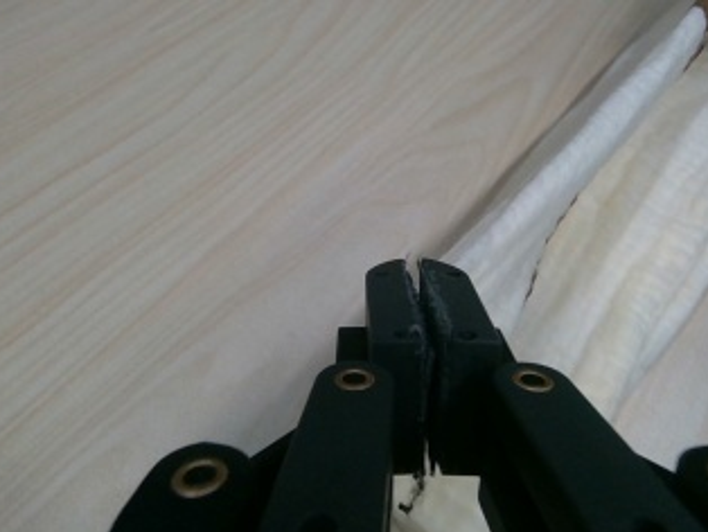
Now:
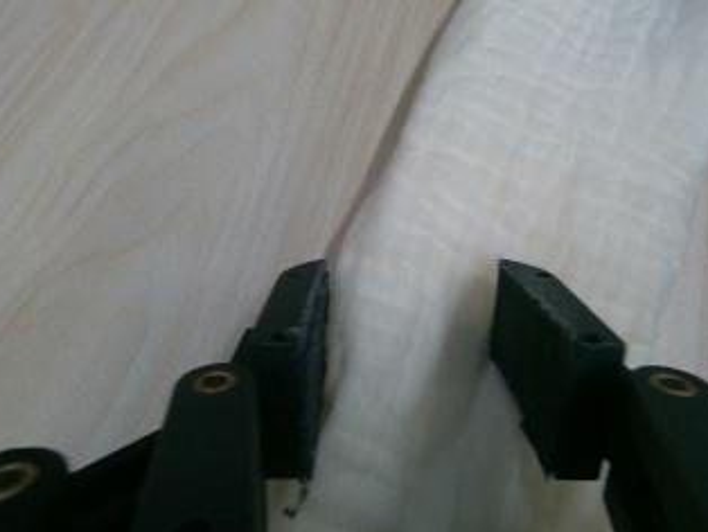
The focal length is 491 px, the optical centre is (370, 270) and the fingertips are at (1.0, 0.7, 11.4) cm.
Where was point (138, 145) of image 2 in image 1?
[415, 156]
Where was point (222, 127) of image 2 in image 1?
[461, 158]
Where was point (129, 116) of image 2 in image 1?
[412, 141]
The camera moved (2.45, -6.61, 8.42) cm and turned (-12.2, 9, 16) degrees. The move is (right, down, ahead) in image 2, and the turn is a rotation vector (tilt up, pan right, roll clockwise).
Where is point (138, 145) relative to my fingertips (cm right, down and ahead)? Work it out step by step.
Match in image 1: (415, 156)
Lens distortion: small
Without the rotation = (415, 156) rotated by (12.2, -9, -16) degrees = (288, 41)
Shift in x = 288 - 138 = 150 px
Pixels from centre = 288 - 370 = -82 px
Depth = (focal length * move right - pixels from centre * move ahead) / shift = (491 * 2.45 - (-82) * 8.42) / 150 = (1202.95 - (-690.44)) / 150 = 1893.39 / 150 = 12.6 cm
Right of the camera = (x - centre x) * depth / focal length = (138 - 370) * 12.6 / 491 = -6.0 cm
Down from the camera = (y - centre y) * depth / focal length = (145 - 270) * 12.6 / 491 = -3.2 cm
Offset = (right, down, depth) - fingertips = (-6.0, -3.2, 12.6) - (1.0, 0.7, 11.4) = (-7.0, -3.9, 1.2) cm
Between the fingers? no
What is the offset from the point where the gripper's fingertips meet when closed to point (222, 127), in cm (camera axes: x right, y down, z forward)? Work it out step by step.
Match in image 1: (461, 158)
Lens distortion: small
Without the rotation = (461, 158) rotated by (12.2, -9, -16) degrees = (336, 32)
Shift in x = 336 - 222 = 114 px
Pixels from centre = 336 - 370 = -34 px
Depth = (focal length * move right - pixels from centre * move ahead) / shift = (491 * 2.45 - (-34) * 8.42) / 114 = (1202.95 - (-286.28)) / 114 = 1489.23 / 114 = 13.1 cm
Right of the camera = (x - centre x) * depth / focal length = (222 - 370) * 13.1 / 491 = -3.9 cm
Down from the camera = (y - centre y) * depth / focal length = (127 - 270) * 13.1 / 491 = -3.8 cm
Offset = (right, down, depth) - fingertips = (-3.9, -3.8, 13.1) - (1.0, 0.7, 11.4) = (-4.9, -4.5, 1.7) cm
Between the fingers? no
